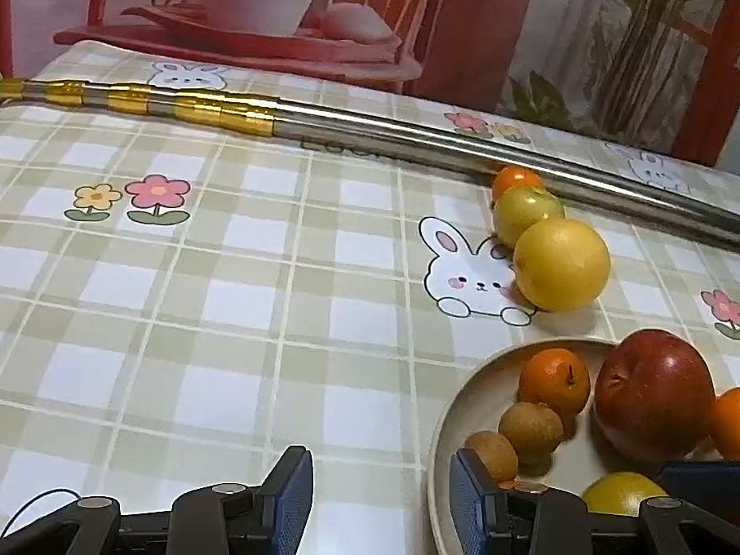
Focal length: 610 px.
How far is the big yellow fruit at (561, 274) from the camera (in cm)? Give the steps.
Actual size ≈ 5.3 cm
Opposite edges: (561, 218), (561, 310)
Size in pixels = 310 - 218 = 92 px
Distance from the camera = focal length * actual size / size in pixels = 610 * 5.3 / 92 = 35.1 cm
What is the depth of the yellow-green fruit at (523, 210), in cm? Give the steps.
Actual size ≈ 4.4 cm
Opposite edges: (495, 228), (551, 193)
Size in pixels = sqrt((551 - 495)^2 + (228 - 193)^2) = 66 px
Distance from the camera = focal length * actual size / size in pixels = 610 * 4.4 / 66 = 40.7 cm
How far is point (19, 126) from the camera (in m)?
0.395
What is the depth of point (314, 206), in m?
0.390
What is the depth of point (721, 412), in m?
0.265
